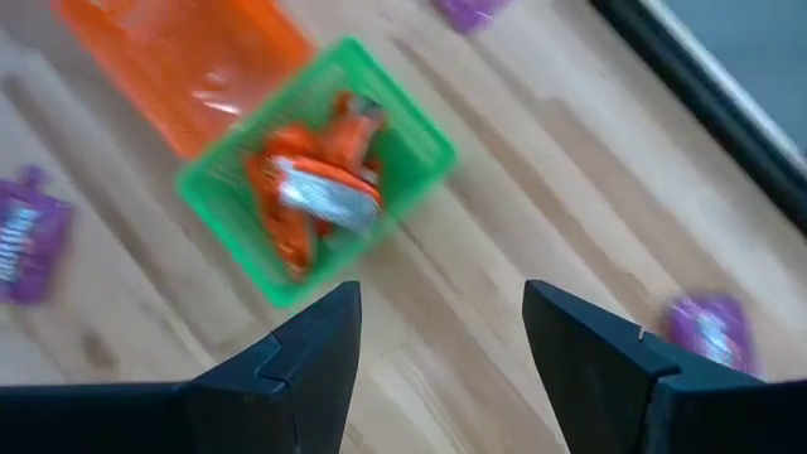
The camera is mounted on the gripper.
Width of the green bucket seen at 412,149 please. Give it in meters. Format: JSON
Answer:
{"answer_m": 0.151}
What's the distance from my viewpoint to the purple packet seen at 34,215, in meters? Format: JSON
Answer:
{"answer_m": 0.317}
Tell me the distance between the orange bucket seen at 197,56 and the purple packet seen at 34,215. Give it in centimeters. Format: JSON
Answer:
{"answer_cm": 17.7}
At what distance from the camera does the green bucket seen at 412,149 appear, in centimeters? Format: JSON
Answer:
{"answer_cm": 31.3}
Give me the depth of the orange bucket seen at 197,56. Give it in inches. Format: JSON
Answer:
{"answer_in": 12.8}
